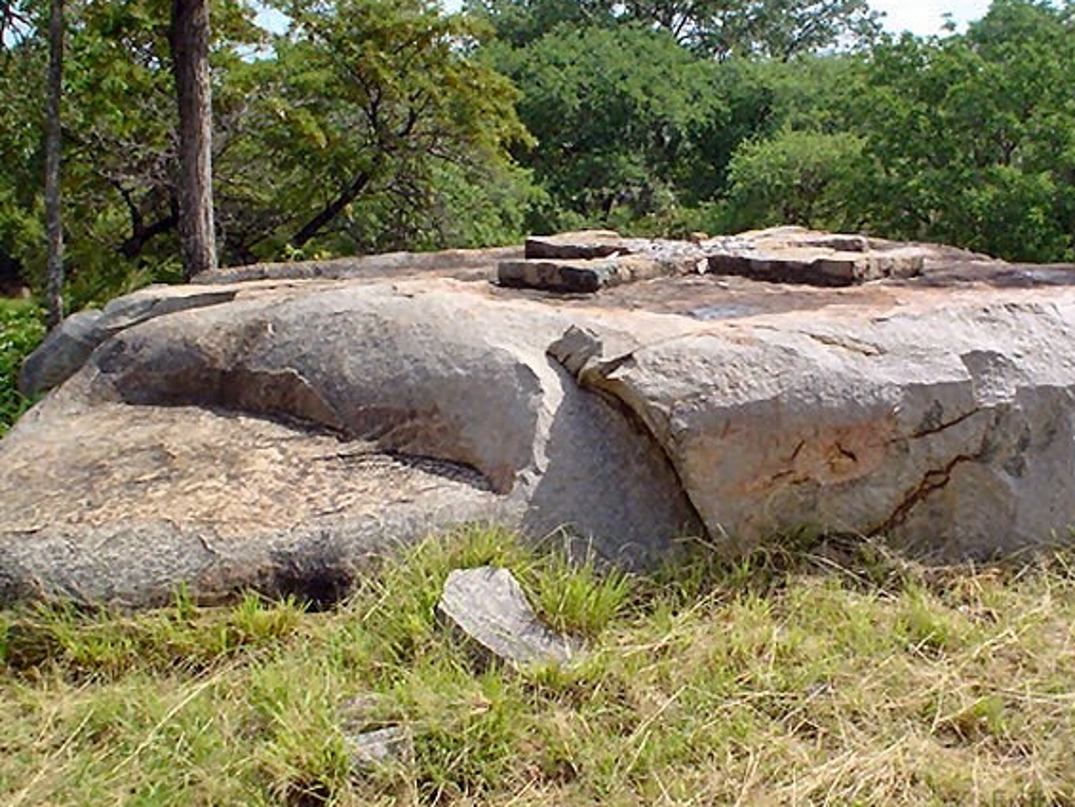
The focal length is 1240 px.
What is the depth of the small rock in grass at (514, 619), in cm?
326.6
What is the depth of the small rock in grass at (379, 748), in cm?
281.4
